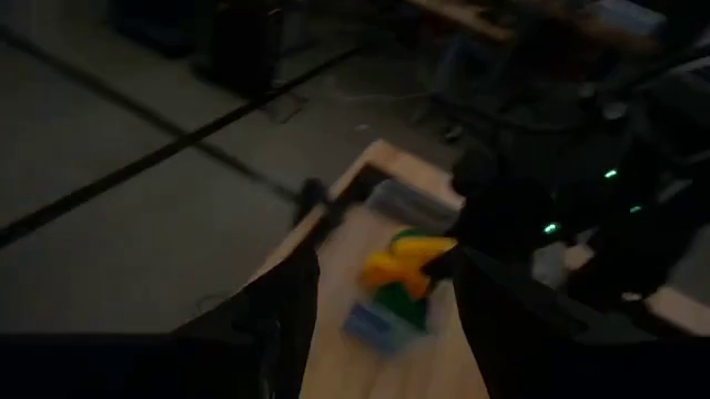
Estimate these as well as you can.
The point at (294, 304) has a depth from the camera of 0.08 metres.
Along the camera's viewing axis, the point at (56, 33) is 2.09 metres out.
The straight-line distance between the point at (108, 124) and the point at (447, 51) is 2.17 metres.
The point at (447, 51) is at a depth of 2.59 metres.
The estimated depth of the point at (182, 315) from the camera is 1.17 metres.
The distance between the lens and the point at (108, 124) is 1.69 metres.
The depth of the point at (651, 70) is 0.28 metres.
